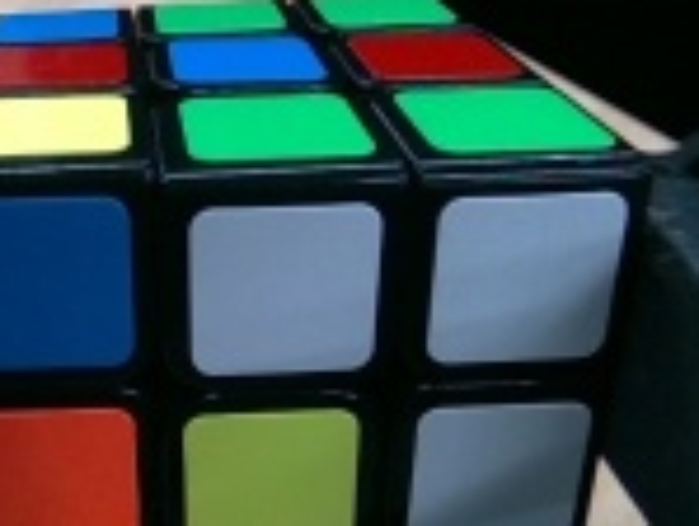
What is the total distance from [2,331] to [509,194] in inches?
1.59

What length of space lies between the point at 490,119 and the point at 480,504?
32 mm

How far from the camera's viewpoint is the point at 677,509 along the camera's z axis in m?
0.084

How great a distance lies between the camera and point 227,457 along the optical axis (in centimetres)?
8.5

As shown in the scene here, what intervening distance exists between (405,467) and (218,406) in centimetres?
1.7

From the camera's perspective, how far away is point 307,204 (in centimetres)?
7.8

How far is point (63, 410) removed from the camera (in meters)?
0.080

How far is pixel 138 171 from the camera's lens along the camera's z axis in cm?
7.4

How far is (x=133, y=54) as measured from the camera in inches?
3.77

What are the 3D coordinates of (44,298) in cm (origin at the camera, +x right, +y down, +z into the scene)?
(-2.4, 0.3, 7.7)

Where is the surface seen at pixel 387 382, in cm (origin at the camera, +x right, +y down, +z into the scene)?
(0.3, 1.0, 8.5)

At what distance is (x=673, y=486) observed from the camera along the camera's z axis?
0.084 metres

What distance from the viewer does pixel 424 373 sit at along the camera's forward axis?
0.280ft

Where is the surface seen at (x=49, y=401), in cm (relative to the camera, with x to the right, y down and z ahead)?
(-2.4, 1.1, 8.0)

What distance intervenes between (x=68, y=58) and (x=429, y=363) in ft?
0.143

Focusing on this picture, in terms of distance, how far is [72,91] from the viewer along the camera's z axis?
0.087m

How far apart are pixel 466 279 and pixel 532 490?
0.069 ft
